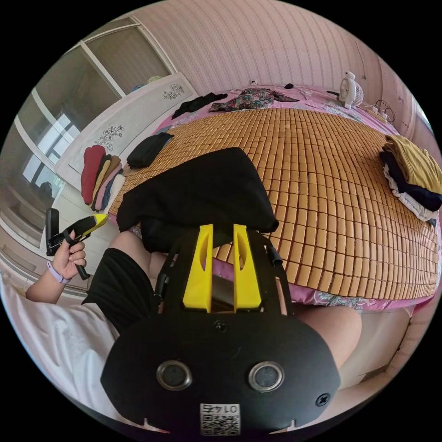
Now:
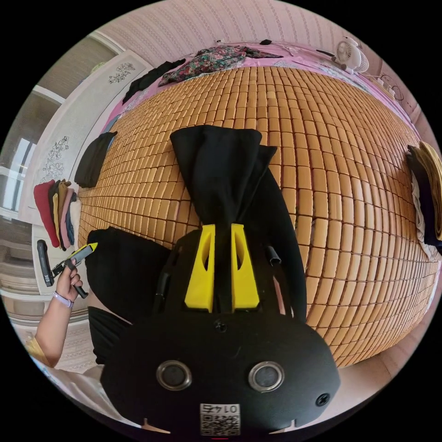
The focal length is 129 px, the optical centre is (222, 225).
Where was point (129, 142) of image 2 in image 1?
[190, 141]
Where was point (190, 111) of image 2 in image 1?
[239, 130]
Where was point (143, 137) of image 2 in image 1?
[204, 139]
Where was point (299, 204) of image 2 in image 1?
[300, 168]
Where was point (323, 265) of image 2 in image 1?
[318, 191]
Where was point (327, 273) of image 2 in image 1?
[321, 195]
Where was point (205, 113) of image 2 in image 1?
[249, 131]
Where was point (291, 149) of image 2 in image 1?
[295, 149]
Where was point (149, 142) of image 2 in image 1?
[209, 142]
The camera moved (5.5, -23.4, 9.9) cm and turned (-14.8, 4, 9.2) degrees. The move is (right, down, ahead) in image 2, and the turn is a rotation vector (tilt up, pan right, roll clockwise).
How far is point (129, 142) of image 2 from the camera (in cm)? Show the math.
Same point in image 1: (190, 141)
Lens distortion: too large to triangulate
Depth by eye ≈ 33.9 cm
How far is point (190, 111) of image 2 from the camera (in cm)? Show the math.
Same point in image 1: (239, 130)
Lens distortion: too large to triangulate
Depth by eye ≈ 26.9 cm
